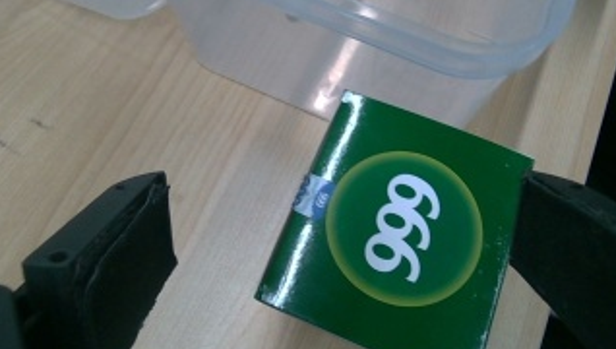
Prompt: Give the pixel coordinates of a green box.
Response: (401, 264)

